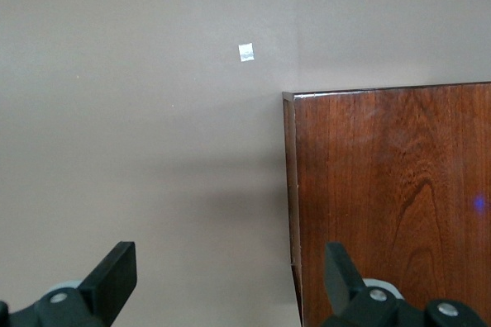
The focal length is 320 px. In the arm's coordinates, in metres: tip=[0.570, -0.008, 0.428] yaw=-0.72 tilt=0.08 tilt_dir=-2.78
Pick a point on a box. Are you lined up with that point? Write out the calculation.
Box: pixel (397, 194)
Going straight down, the gripper lands at: (254, 129)
Gap right in the image ~ 0.178 m
Gap up in the image ~ -0.051 m
Image right, in the arm's axes = (cos(yaw), sin(yaw)) = (cos(-0.72), sin(-0.72)) = (0.752, -0.659)
Image up, in the arm's axes = (-sin(yaw), cos(yaw)) = (0.659, 0.752)
Move = gap right * image right + gap up * image up = 0.178 * (0.752, -0.659) + (-0.051) * (0.659, 0.752) = (0.100, -0.156) m
New position = tip + move = (0.570, -0.008) + (0.100, -0.156) = (0.670, -0.164) m
Distance to move = sqrt(0.100**2 + (-0.156)**2) = 0.185 m
Lined up (within 0.02 m)? 0.185 >= 0.02, so no
